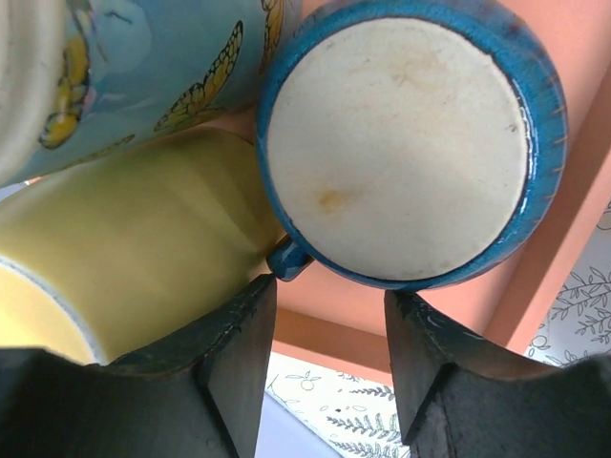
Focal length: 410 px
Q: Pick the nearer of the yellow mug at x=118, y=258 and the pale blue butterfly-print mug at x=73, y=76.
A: The pale blue butterfly-print mug.
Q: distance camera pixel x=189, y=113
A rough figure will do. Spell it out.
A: One hundred eleven millimetres.
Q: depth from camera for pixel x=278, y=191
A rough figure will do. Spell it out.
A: One hundred nineteen millimetres.
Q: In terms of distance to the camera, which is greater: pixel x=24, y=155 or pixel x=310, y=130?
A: Pixel x=310, y=130.
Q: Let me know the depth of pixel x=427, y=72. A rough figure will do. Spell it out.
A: Ninety millimetres.
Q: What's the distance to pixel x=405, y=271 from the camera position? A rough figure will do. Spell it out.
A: One hundred eleven millimetres.
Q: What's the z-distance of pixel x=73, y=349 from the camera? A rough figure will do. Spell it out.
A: Ninety-eight millimetres.
